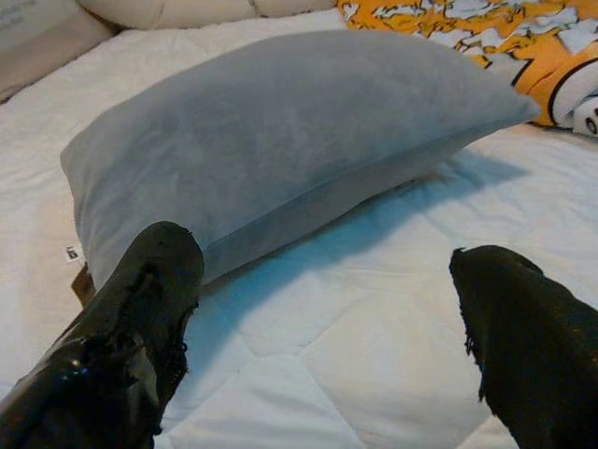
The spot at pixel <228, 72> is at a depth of 0.282 meters.
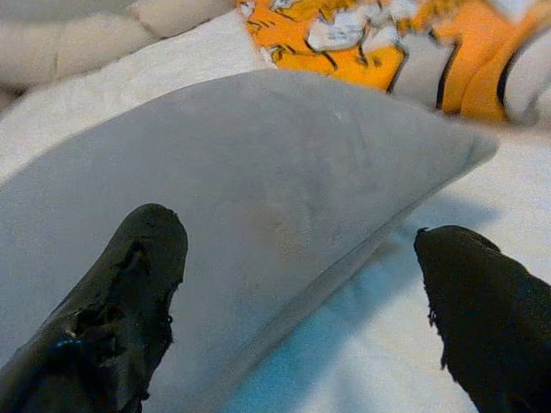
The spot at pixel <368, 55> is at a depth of 0.388 meters.
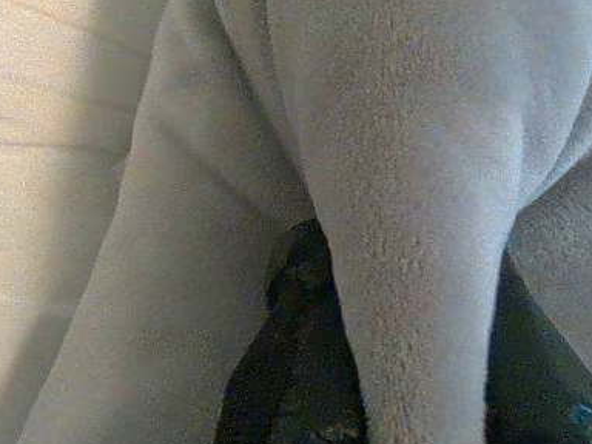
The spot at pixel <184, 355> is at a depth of 0.098 meters.
